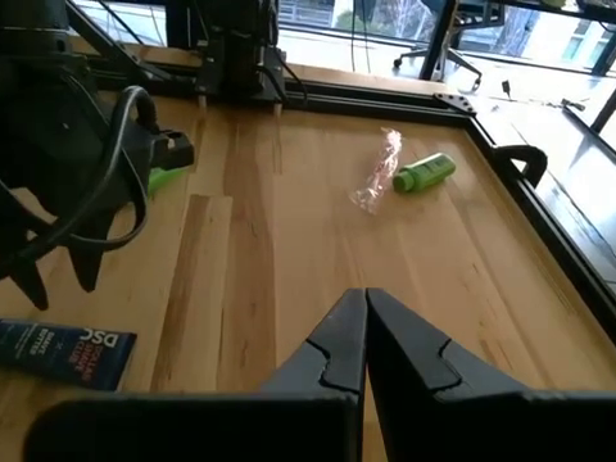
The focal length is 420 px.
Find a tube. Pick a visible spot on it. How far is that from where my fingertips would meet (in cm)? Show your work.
Where the fingertips would meet: at (370, 300), depth ≈ 10.9 cm
Tube: at (41, 349), depth ≈ 27.3 cm
Ahead = object depth − fingertip depth = 27.3 − 10.9 = 16.4 cm
Right of the fingertips ≈ -20.3 cm
Down from the fingertips ≈ 6.1 cm
Total distance = √(ahead² + right² + down²) = √(16.4² + (-20.3)² + 6.1²) = 26.8 cm
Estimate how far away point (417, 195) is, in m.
0.520
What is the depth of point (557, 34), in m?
3.497
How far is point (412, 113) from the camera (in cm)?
66.8
